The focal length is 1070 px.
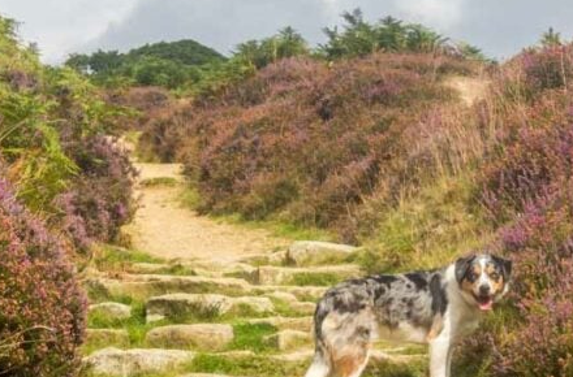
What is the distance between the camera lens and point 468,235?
427 inches

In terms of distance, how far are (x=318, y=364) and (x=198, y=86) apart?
2016 cm

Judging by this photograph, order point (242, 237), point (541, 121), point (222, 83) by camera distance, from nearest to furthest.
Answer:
point (541, 121) < point (242, 237) < point (222, 83)

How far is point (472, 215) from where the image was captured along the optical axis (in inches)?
446

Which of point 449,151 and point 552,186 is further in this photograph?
point 449,151

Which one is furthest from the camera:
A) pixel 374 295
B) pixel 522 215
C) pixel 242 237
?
pixel 242 237

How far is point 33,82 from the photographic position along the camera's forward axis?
1342 centimetres

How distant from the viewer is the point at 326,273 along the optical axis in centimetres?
1203

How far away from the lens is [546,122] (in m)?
11.9

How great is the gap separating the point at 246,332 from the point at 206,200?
8.56 m

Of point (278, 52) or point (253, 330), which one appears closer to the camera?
point (253, 330)

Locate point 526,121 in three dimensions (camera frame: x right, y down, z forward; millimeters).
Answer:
(2741, -760, 12243)

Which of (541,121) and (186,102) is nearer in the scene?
(541,121)

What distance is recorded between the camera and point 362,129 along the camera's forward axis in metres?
17.0

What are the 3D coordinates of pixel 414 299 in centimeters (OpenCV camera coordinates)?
(93, 81, 767)

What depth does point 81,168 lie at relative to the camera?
14.5 meters

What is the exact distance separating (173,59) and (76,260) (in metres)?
30.8

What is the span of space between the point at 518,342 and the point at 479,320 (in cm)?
69

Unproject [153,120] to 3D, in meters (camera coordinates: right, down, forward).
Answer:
(-3.11, -1.59, 24.93)

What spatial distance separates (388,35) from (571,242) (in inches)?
669

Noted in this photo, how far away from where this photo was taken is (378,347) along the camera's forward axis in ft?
30.1

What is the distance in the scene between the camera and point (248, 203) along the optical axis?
17082 millimetres

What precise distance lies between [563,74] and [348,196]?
3.40 metres
